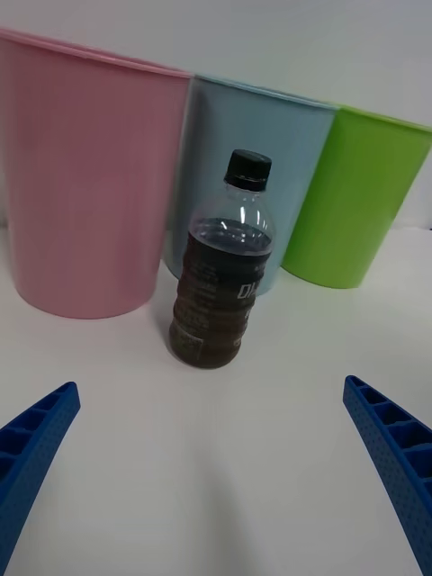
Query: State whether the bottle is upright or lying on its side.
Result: Upright
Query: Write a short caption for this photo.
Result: Gripper facing objects on a white surface
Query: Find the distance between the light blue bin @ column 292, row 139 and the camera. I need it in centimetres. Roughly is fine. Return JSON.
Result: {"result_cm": 34}
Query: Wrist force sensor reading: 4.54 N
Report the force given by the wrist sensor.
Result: The wrist sensor reads 4.54 N.
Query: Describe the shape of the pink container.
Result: Round, tapering towards the base
